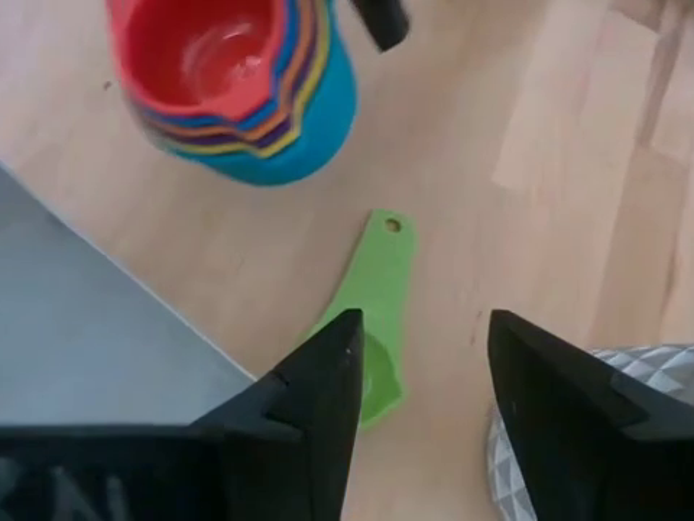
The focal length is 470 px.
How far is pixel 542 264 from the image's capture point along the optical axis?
11.43 inches

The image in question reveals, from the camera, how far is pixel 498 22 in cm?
33.0

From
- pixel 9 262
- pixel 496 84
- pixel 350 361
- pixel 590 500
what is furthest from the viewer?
pixel 496 84

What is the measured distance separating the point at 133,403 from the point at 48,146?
14.5cm

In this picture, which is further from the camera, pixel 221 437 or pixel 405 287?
pixel 405 287

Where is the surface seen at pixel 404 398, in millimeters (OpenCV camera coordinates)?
(32, 76, 258)

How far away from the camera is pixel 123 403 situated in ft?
0.777

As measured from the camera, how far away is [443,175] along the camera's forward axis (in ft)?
0.967

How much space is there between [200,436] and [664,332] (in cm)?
33.8

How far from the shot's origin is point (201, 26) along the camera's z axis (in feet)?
0.558

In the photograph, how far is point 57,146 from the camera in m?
0.265

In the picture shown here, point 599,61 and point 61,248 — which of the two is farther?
point 599,61

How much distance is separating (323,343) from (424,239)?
206 mm

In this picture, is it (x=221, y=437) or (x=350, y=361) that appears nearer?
(x=221, y=437)

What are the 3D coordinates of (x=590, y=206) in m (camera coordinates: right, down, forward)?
(0.165, -0.037, 0.305)

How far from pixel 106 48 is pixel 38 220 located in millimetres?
109

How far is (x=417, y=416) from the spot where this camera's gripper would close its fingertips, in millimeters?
165

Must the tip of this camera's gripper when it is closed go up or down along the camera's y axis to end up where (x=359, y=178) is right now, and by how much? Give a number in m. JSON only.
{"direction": "up", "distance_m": 0.068}

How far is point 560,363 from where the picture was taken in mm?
75

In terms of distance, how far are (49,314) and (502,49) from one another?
32.2 cm

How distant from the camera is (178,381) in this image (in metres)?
0.243

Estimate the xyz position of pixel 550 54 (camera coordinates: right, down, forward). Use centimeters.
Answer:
(14.9, -15.1, 33.0)

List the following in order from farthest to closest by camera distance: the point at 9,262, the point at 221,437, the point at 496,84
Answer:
the point at 496,84 > the point at 9,262 > the point at 221,437

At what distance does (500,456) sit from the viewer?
0.238 meters

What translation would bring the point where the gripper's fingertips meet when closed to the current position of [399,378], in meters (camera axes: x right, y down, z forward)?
(0.011, 0.047, 0.153)

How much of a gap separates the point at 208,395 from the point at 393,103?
20.6 centimetres

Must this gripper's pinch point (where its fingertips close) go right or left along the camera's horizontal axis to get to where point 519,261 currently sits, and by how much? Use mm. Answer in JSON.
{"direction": "right", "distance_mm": 90}
